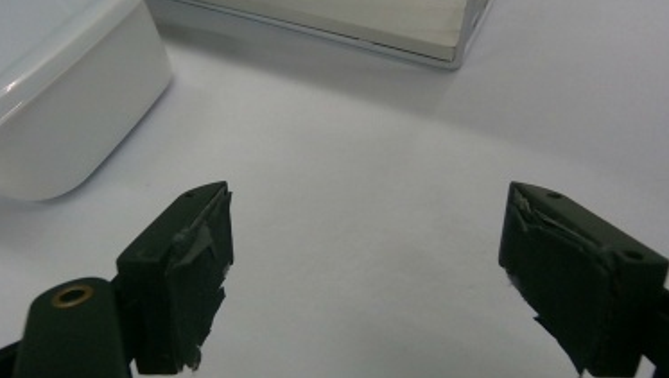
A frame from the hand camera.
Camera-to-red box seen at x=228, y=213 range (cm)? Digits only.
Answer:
no red box visible
Need depth of the container seen at x=43, y=85 from the camera. Use cm. Digits only.
Answer:
15.3
